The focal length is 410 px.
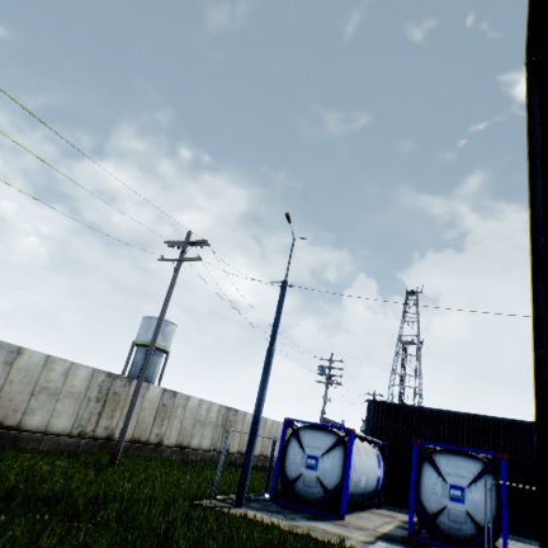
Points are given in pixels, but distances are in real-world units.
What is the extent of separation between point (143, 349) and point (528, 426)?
38463 mm

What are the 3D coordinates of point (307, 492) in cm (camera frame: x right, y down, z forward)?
(131, 813, 1534)

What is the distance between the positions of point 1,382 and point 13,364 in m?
0.69

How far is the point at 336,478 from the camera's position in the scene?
15.1 meters

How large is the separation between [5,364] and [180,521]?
11.0 m

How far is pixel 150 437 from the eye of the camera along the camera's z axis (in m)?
22.5

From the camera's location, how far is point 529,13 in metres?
8.69

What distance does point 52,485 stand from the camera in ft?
36.0

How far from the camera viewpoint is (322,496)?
15.1 metres

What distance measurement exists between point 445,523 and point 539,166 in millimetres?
11418

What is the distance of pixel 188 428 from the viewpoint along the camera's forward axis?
2524 cm

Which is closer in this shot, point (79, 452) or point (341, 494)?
point (341, 494)

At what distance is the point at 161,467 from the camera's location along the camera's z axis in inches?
708

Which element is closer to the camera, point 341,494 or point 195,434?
point 341,494

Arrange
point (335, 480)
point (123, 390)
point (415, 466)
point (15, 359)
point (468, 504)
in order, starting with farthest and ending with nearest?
point (123, 390), point (15, 359), point (335, 480), point (415, 466), point (468, 504)

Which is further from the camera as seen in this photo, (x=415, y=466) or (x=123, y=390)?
(x=123, y=390)

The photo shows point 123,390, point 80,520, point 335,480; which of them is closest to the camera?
point 80,520

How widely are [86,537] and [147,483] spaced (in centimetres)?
694

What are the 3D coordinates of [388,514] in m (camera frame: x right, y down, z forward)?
(5.23, 10.80, 18.32)

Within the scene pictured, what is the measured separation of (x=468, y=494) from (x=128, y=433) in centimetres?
1583

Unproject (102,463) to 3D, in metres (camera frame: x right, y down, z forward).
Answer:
(-6.35, 7.05, 15.84)

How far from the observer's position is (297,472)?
51.6ft

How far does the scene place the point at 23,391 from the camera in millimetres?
16479
